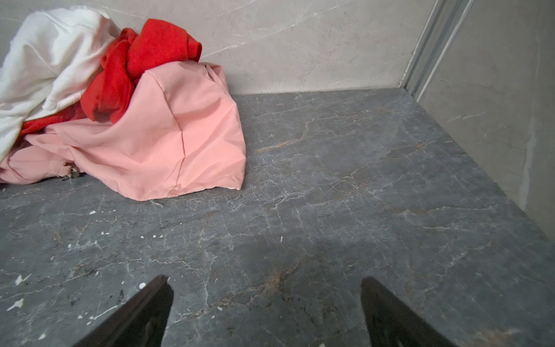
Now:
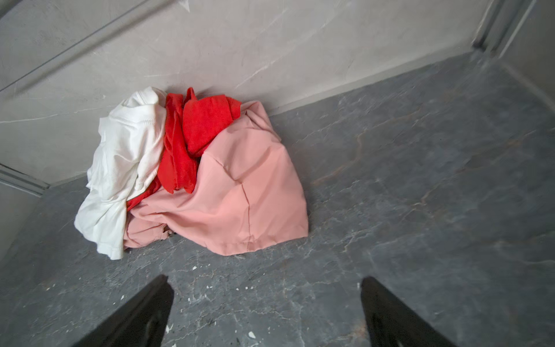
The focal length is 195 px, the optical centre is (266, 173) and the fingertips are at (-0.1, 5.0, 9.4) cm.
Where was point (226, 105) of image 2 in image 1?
[184, 36]
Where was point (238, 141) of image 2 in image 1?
[188, 79]
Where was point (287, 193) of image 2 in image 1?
[229, 146]
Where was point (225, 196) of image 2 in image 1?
[158, 135]
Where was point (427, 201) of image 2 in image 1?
[355, 176]
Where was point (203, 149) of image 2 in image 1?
[145, 70]
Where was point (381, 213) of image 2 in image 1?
[315, 180]
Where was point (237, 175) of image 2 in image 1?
[178, 112]
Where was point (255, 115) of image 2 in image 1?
[214, 74]
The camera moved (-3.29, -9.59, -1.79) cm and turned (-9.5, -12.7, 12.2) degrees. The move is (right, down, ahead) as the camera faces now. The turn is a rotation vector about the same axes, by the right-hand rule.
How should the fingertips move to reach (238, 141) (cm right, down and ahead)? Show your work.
In image 1: (188, 79)
Lens distortion: small
Corrected for the turn = (188, 79) rotated by (9.5, 12.7, -12.2) degrees = (209, 60)
Shift in y = 60 − 141 = -81 px
Pixels from centre = 60 − 173 = -113 px
Depth = (focal length × move down − pixels from centre × move ahead) / shift = (195 × (-9.59) − (-113) × (-1.79)) / (-81) = (-1870.05 − 202.27) / (-81) = -2072.32 / (-81) = 25.6 cm
Right of the camera ≈ -3.6 cm
Down from the camera ≈ -4.0 cm
Offset = (right, down, depth) − fingertips = (-3.6, -4.0, 25.6) − (-0.1, 5.0, 9.4) = (-3.5, -9.0, 16.2) cm
Between the fingers? no
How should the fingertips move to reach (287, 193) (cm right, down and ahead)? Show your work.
In image 1: (229, 146)
Lens distortion: small
Corrected for the turn = (229, 146) rotated by (9.5, 12.7, -12.2) degrees = (264, 117)
Shift in y = 117 − 193 = -76 px
Pixels from centre = 117 − 173 = -56 px
Depth = (focal length × move down − pixels from centre × move ahead) / shift = (195 × (-9.59) − (-56) × (-1.79)) / (-76) = (-1870.05 − 100.24) / (-76) = -1970.29 / (-76) = 25.9 cm
Right of the camera ≈ 2.9 cm
Down from the camera ≈ 2.5 cm
Offset = (right, down, depth) − fingertips = (2.9, 2.5, 25.9) − (-0.1, 5.0, 9.4) = (3.0, -2.5, 16.5) cm
Between the fingers? no
